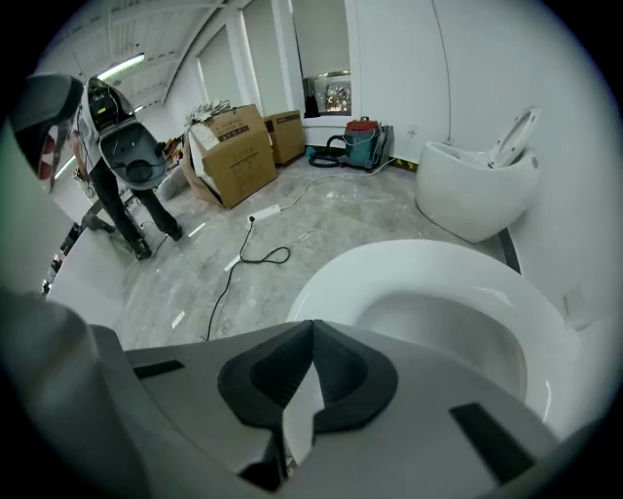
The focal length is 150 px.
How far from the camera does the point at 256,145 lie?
984mm

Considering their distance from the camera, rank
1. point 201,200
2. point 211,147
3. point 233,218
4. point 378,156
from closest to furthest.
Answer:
point 211,147, point 233,218, point 378,156, point 201,200

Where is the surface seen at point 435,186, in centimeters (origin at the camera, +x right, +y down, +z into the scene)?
(66.3, -32.1, 62.2)

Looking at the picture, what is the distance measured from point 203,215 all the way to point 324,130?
5.331ft

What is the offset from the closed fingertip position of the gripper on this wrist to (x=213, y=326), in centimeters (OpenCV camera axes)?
(-42.3, 29.9, 41.5)

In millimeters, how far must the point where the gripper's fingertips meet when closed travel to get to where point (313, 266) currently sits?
566

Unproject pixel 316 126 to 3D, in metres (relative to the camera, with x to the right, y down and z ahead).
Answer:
(0.054, -1.473, 1.510)

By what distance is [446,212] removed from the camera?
645mm

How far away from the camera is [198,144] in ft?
2.174

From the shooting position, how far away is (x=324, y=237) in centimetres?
77.9

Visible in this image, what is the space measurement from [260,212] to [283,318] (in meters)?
0.705

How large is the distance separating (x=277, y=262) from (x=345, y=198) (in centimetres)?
64.7

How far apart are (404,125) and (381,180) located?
0.642 metres

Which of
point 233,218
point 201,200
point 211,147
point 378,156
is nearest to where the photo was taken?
point 211,147

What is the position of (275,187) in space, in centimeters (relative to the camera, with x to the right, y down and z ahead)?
(-32.1, -51.5, 122.2)

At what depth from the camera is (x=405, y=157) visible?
47.39 inches

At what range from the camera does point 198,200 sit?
1343 millimetres

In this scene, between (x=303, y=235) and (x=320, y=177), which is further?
(x=320, y=177)

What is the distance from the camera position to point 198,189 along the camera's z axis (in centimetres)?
114.7

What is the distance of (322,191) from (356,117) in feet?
3.289

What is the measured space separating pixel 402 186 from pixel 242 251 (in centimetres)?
127.5

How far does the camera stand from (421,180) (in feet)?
2.343

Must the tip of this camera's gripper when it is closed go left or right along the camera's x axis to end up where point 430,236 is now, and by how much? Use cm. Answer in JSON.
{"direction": "right", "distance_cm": 67.9}

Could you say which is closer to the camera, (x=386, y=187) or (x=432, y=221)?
(x=432, y=221)

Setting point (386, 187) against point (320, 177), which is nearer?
point (386, 187)

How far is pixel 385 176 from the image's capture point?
1.177 meters

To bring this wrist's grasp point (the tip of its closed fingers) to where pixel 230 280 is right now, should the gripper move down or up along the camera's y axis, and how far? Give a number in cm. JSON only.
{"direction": "down", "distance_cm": 11.7}
